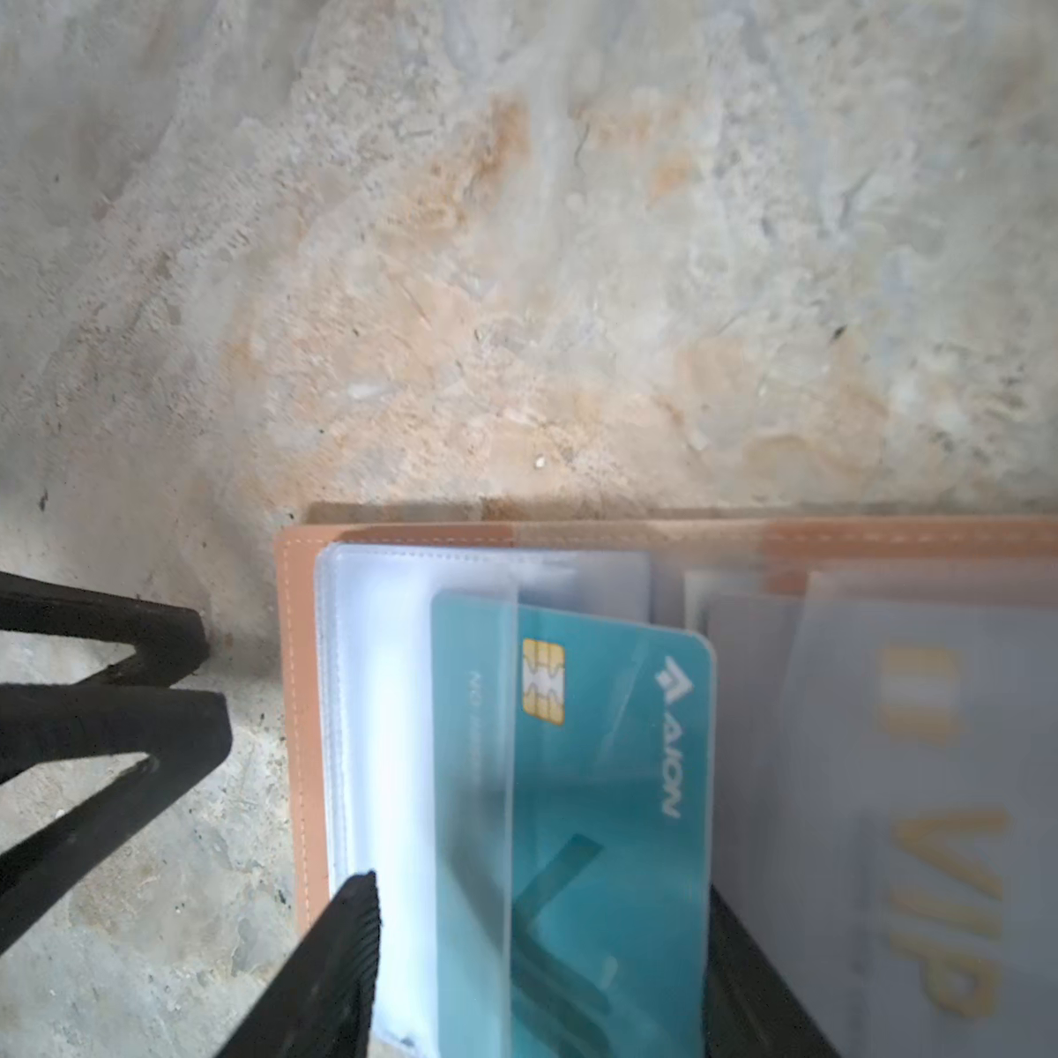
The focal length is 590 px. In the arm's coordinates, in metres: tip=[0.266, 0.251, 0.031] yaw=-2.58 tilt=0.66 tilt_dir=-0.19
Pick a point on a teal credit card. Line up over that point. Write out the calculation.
Teal credit card: at (610, 824)
Spot straight below the gripper: (529, 900)
Gap right in the image: about 0.017 m
Gap up in the image: about 0.019 m
Image right, in the arm's axes = (cos(yaw), sin(yaw)) = (cos(-2.58), sin(-2.58)) = (-0.846, -0.533)
Image up, in the arm's axes = (-sin(yaw), cos(yaw)) = (0.533, -0.846)
Move = gap right * image right + gap up * image up = 0.017 * (-0.846, -0.533) + 0.019 * (0.533, -0.846) = (-0.004, -0.025) m
Goal = tip + move = (0.266, 0.251) + (-0.004, -0.025) = (0.262, 0.226) m
Length of the move = sqrt((-0.004)^2 + (-0.025)^2) = 0.025 m
Already lined up (within 0.02 m)? 0.025 >= 0.02, so no
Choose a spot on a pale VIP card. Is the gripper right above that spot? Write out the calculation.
Pale VIP card: at (1033, 778)
Spot straight below the gripper: (529, 900)
Gap right in the image: about 0.064 m
Gap up in the image: about 0.027 m
Image right, in the arm's axes = (cos(yaw), sin(yaw)) = (cos(-2.58), sin(-2.58)) = (-0.846, -0.533)
Image up, in the arm's axes = (-sin(yaw), cos(yaw)) = (0.533, -0.846)
Move = gap right * image right + gap up * image up = 0.064 * (-0.846, -0.533) + 0.027 * (0.533, -0.846) = (-0.040, -0.057) m
Goal = tip + move = (0.266, 0.251) + (-0.040, -0.057) = (0.226, 0.194) m
Length of the move = sqrt((-0.040)^2 + (-0.057)^2) = 0.070 m
Lined up (within 0.02 m)? 0.070 >= 0.02, so no
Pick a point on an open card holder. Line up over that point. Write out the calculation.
Open card holder: at (299, 733)
Spot straight below the gripper: (529, 900)
Gap right in the image: about -0.074 m
Gap up in the image: about 0.010 m
Image right, in the arm's axes = (cos(yaw), sin(yaw)) = (cos(-2.58), sin(-2.58)) = (-0.846, -0.533)
Image up, in the arm's axes = (-sin(yaw), cos(yaw)) = (0.533, -0.846)
Move = gap right * image right + gap up * image up = -0.074 * (-0.846, -0.533) + 0.010 * (0.533, -0.846) = (0.068, 0.031) m
Goal = tip + move = (0.266, 0.251) + (0.068, 0.031) = (0.334, 0.282) m
Length of the move = sqrt(0.068^2 + 0.031^2) = 0.075 m
Already lined up (within 0.02 m)? 0.075 >= 0.02, so no
